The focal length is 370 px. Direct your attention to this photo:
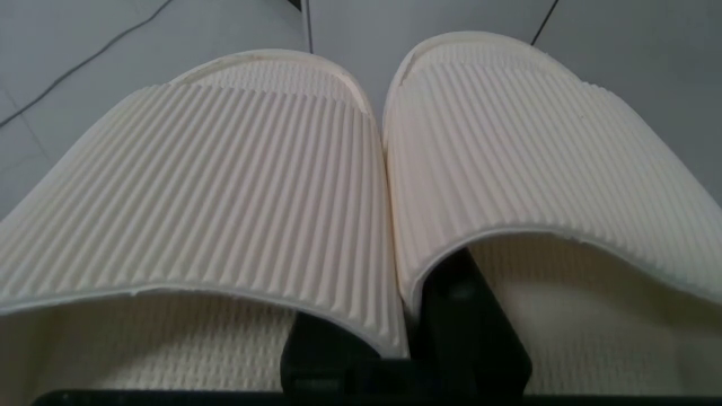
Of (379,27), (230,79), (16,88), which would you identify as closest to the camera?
(230,79)

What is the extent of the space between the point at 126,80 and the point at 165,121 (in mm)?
990

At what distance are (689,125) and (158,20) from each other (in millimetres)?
1160

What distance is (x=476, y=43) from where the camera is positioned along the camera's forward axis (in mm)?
162

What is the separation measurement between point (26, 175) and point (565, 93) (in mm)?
1089

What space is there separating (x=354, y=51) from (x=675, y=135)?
1.030 ft

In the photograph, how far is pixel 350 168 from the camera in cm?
10.5

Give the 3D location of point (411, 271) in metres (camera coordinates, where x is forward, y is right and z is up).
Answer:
(0.083, 0.012, -0.016)

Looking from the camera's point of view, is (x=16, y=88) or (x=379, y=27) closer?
(x=379, y=27)

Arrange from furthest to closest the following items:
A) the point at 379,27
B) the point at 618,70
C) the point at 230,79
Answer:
the point at 379,27 > the point at 618,70 > the point at 230,79

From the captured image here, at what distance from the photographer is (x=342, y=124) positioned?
0.12 meters

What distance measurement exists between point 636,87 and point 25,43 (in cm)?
136.0

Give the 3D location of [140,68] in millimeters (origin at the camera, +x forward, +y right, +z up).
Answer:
(924, -549, 336)

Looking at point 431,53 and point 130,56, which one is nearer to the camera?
point 431,53

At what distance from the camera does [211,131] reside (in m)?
0.11

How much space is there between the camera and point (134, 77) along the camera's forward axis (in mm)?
913

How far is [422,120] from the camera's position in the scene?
4.70 inches

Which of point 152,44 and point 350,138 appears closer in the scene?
point 350,138

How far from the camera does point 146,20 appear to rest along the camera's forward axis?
99.0 centimetres

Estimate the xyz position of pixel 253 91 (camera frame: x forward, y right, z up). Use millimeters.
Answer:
(128, -36, 38)

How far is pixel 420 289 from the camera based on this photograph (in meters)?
0.08

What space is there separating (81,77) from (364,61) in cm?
88.6

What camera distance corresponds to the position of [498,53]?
6.07 inches
